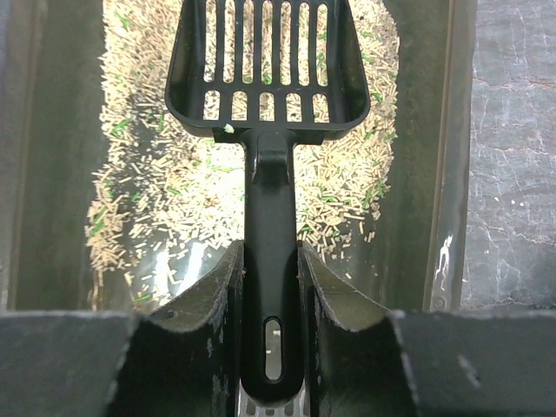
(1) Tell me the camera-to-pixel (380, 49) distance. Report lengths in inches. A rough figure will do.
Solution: Along the camera's viewing axis, pixel (380, 49) is 10 inches out.
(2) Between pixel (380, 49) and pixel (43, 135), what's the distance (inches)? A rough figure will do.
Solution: Pixel (380, 49) and pixel (43, 135) sit about 9 inches from each other.
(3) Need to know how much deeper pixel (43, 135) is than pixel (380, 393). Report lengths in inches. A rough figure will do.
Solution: In this image, pixel (43, 135) is behind pixel (380, 393) by roughly 6 inches.
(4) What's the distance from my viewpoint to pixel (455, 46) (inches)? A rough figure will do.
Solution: The depth of pixel (455, 46) is 7 inches.
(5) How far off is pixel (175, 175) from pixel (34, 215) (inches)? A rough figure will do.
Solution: The straight-line distance between pixel (34, 215) and pixel (175, 175) is 4 inches.
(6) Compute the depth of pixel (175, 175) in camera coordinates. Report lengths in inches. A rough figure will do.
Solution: Looking through the camera, pixel (175, 175) is about 10 inches away.
